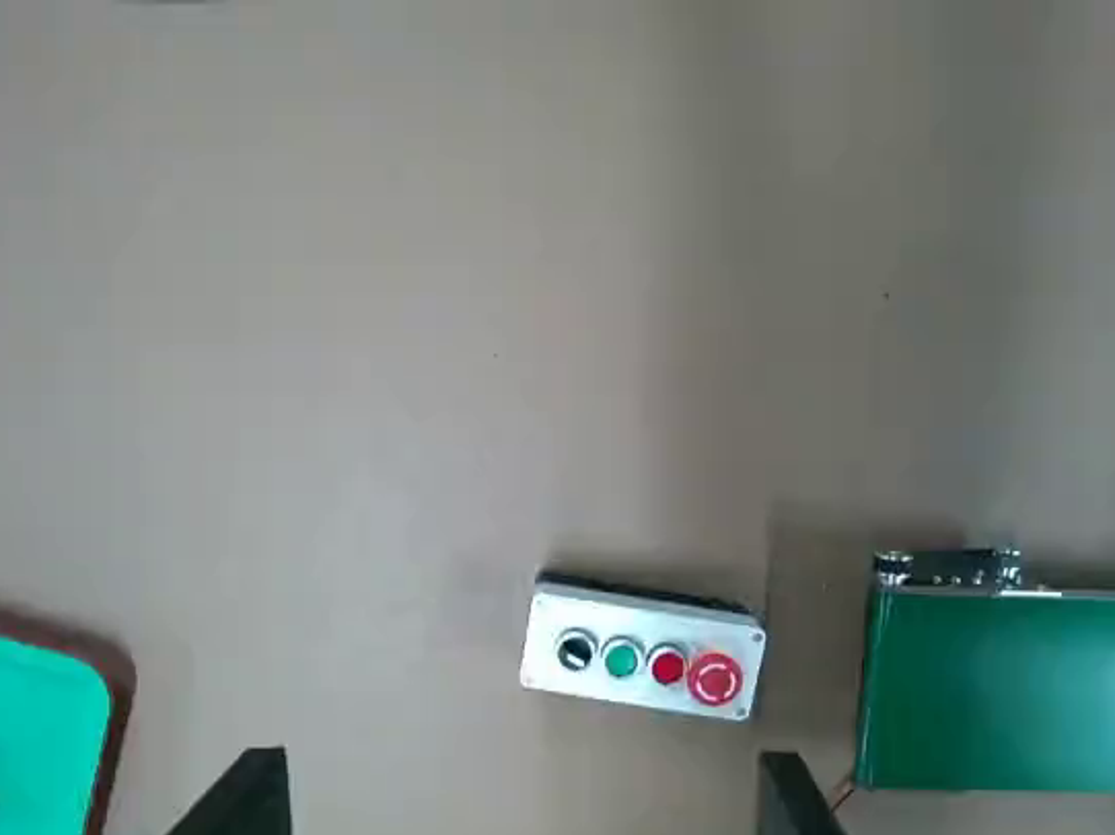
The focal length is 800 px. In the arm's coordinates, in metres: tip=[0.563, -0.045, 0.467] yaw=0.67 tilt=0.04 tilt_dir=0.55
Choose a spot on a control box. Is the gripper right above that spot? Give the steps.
Control box: pixel (644, 655)
Going straight down, the gripper lands at: (548, 491)
Error right in the picture ≈ 0.068 m
Error up in the picture ≈ -0.110 m
Picture right, in the arm's axes = (cos(yaw), sin(yaw)) = (cos(0.67), sin(0.67)) = (0.784, 0.621)
Picture up, in the arm's axes = (-sin(yaw), cos(yaw)) = (-0.621, 0.784)
Move = error right · picture right + error up · picture up = 0.068 · (0.784, 0.621) + (-0.110) · (-0.621, 0.784) = (0.122, -0.044) m
Target = tip + move = (0.563, -0.045) + (0.122, -0.044) = (0.685, -0.089) m
Distance to move = √(0.122² + (-0.044)²) = 0.130 m
Lined up (within 0.02 m)? 0.130 ≥ 0.02, so no
